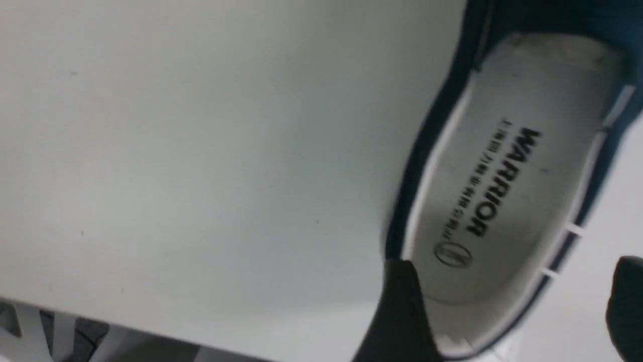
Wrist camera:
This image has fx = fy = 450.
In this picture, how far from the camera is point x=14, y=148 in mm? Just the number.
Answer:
253
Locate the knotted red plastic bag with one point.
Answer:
no knotted red plastic bag in view
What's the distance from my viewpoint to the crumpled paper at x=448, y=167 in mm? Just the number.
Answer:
no crumpled paper in view
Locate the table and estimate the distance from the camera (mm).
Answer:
x=268, y=181, 236 millimetres
